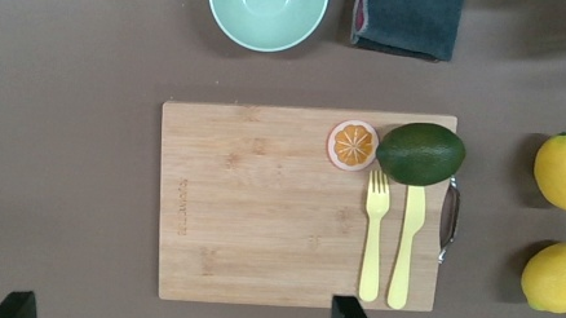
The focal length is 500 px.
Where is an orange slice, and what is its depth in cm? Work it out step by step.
Position in the image: (352, 141)
Opposite edges: (352, 120), (352, 169)
Size in pixels = 169 - 120 = 49 px
True size: about 5.5 cm
Distance = focal length * true size / size in pixels = 500 * 5.5 / 49 = 56.1 cm
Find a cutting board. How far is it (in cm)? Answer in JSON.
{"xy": [262, 226], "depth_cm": 57.9}
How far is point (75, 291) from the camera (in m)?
0.615
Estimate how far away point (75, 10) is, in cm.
55.9
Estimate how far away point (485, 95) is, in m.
0.563
